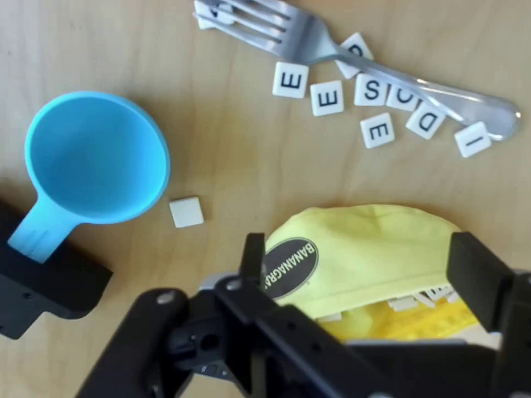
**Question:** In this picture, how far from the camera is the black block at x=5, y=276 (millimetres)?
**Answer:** Depth: 219 mm.

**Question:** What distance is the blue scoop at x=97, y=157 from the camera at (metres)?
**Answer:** Depth: 0.237 m.

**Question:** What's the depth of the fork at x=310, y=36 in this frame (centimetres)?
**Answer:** Looks like 22.4 cm.

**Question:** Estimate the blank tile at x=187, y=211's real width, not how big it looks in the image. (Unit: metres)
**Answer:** About 0.020 m, judging by the image.

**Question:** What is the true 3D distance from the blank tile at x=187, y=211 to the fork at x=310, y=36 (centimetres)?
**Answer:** Estimated: 13.0 cm.

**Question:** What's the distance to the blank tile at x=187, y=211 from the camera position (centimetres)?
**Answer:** I'd estimate 26.2 cm.

